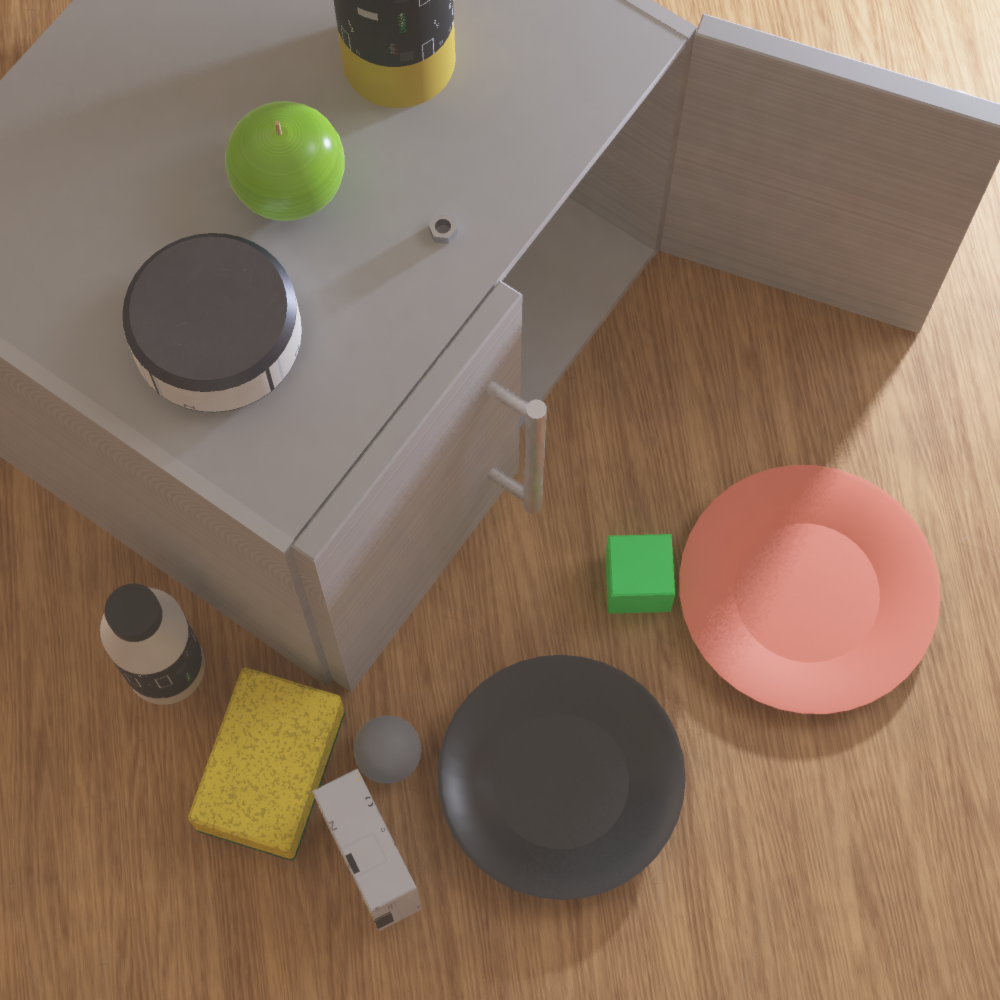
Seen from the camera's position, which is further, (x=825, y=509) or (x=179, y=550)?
(x=825, y=509)

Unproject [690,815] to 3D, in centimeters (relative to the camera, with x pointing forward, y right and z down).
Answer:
(119.6, 11.2, 18.6)

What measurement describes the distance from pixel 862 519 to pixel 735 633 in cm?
10.8

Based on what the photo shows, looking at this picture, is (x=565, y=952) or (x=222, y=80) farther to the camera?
(x=565, y=952)

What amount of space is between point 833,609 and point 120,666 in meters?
0.428

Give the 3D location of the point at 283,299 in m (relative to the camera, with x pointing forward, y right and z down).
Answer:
(0.988, -0.105, -0.098)

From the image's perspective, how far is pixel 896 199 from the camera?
1160 millimetres

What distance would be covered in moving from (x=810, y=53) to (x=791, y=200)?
5.54 inches

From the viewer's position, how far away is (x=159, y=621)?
1.121 meters

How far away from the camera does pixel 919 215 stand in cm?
116.7

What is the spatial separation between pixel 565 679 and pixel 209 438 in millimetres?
309

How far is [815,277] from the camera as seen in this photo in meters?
1.278

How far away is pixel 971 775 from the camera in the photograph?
1.204 metres

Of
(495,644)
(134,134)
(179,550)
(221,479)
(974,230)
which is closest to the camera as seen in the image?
(221,479)

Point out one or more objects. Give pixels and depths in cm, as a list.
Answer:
- sponge [267, 764]: 117.1 cm
- plate [809, 589]: 123.9 cm

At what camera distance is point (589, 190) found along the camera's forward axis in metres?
1.299

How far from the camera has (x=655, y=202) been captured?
49.45 inches

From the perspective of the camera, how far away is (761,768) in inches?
47.46
